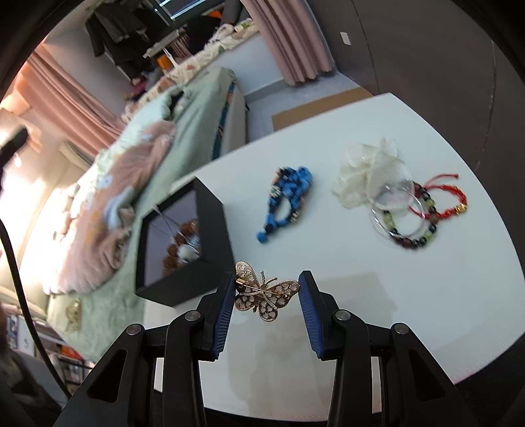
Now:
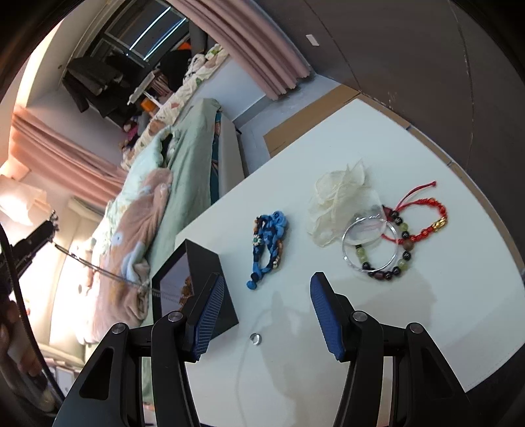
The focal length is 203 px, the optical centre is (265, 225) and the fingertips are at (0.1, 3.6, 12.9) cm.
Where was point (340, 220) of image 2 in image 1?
[372, 184]
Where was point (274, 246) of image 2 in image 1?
[297, 198]
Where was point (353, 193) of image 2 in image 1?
[387, 162]
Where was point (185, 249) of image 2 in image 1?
[194, 187]
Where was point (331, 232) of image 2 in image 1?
[358, 195]
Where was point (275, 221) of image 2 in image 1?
[299, 175]
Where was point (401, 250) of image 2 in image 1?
[427, 223]
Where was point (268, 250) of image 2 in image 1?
[288, 202]
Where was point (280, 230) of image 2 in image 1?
[305, 184]
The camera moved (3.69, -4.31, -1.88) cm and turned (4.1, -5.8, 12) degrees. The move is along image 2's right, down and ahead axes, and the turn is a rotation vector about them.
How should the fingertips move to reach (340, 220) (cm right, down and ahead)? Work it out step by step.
Match in image 1: (372, 184)
Lens distortion: too large to triangulate
Estimated depth ≈ 17.3 cm
Right of the camera ≈ 6.7 cm
Down from the camera ≈ -0.5 cm
Offset = (right, down, depth) − fingertips = (6.7, -0.5, 17.3) − (0.1, 3.6, 12.9) = (6.6, -4.1, 4.4) cm
Between the fingers? no
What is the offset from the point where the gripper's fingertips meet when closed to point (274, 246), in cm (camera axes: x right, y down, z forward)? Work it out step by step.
Match in image 1: (297, 198)
Lens distortion: small
With the camera's turn undone = (297, 198) rotated by (-4.1, 5.8, -12) degrees = (313, 204)
Disparity in y = 204 − 246 = -42 px
Pixels from centre = 204 − 225 = -21 px
Depth = (focal length × move down − pixels from centre × move ahead) / disparity = (203 × (-4.31) − (-21) × (-1.88)) / (-42) = (-874.93 − 39.48) / (-42) = -914.41 / (-42) = 21.8 cm
Right of the camera = (x − centre x) × depth / focal length = (274 − 265) × 21.8 / 203 = 1.0 cm
Down from the camera = (y − centre y) × depth / focal length = (246 − 225) × 21.8 / 203 = 2.3 cm
Offset = (right, down, depth) − fingertips = (1.0, 2.3, 21.8) − (0.1, 3.6, 12.9) = (0.9, -1.3, 8.9) cm
Between the fingers? no
